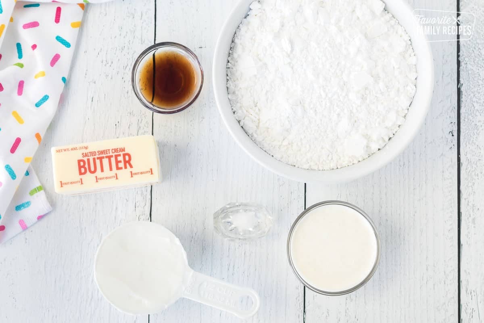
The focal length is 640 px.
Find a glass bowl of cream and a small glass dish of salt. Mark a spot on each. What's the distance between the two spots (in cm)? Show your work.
Glass bowl of cream: pixel (334, 248), depth ≈ 48.5 cm
Small glass dish of salt: pixel (242, 221), depth ≈ 50.2 cm
Difference in the image plane ≈ 7.2 cm
Depth difference = 50.2 - 48.5 = 1.7 cm
Distance = √(difference in the image plane² + depth difference²) = √(7.2² + 1.7²) = 7.4 cm
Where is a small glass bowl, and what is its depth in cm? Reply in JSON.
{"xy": [367, 276], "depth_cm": 47.9}
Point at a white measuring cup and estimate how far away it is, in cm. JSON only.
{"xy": [159, 273], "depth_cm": 48.5}
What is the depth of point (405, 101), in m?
0.45
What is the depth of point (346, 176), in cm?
45.4
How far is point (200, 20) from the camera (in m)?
0.51
